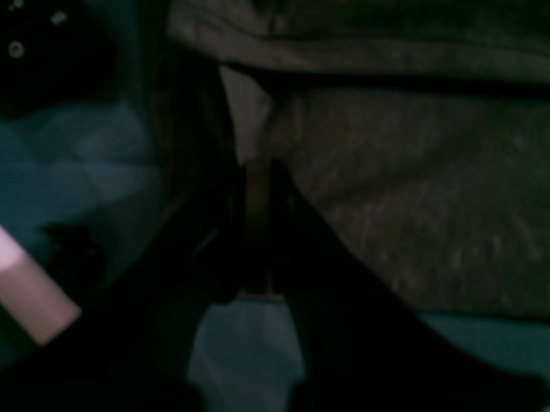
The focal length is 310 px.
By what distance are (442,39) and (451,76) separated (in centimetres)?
1.3

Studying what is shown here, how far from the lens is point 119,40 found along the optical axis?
0.368 ft

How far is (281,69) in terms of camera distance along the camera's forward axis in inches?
4.32

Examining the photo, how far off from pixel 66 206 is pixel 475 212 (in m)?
0.15

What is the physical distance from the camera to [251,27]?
4.38 inches

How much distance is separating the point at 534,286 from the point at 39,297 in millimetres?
173

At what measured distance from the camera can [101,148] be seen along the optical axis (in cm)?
11.4

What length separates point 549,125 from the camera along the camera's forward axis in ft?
0.38

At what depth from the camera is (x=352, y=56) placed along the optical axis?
0.366 feet

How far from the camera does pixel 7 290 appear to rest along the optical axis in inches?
3.90

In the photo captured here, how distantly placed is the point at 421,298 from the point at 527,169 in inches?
2.32

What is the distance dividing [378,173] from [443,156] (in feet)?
0.08

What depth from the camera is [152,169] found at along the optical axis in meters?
0.11

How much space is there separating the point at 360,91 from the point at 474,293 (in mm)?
84

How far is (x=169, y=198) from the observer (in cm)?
11.2

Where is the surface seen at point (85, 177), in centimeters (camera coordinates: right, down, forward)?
(-7.2, -1.1, 11.4)

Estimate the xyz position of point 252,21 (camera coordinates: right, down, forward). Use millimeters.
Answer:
(-8, -66, 111)

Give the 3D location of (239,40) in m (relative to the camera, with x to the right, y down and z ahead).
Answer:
(-0.013, -0.058, 0.109)
